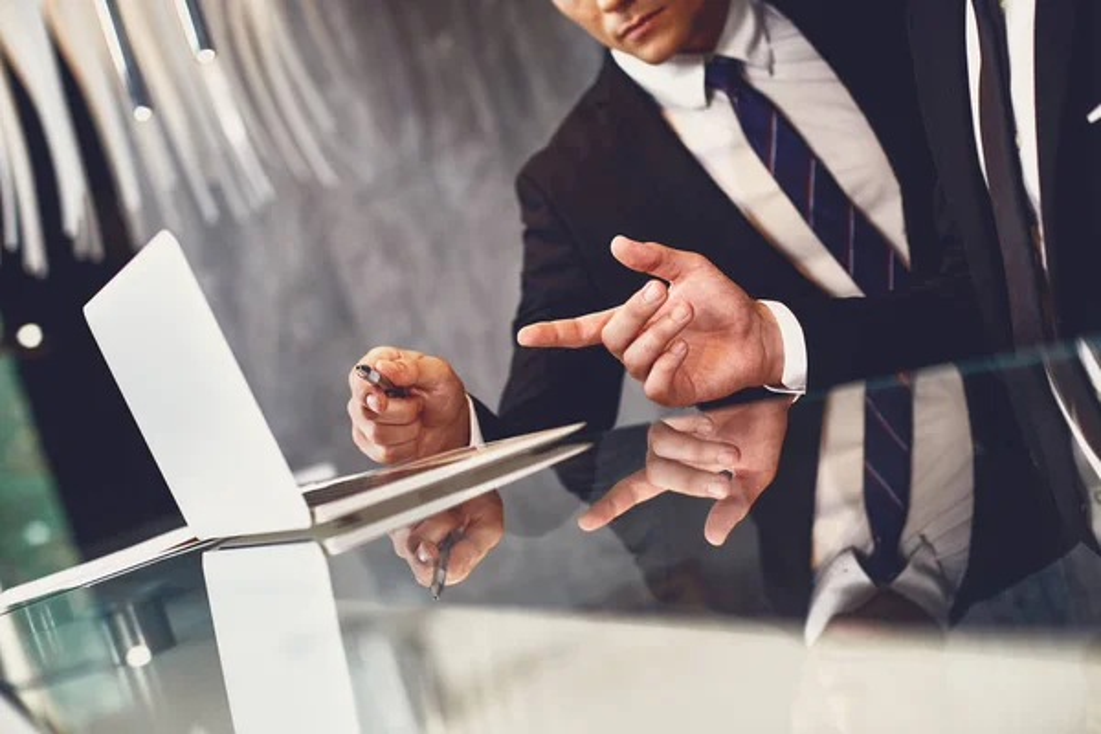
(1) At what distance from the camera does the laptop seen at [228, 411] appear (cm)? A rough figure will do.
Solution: 87cm.
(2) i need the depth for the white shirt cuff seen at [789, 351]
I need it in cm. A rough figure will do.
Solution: Around 118cm.
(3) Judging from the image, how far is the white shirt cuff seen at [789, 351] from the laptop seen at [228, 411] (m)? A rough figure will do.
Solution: They're about 0.52m apart.
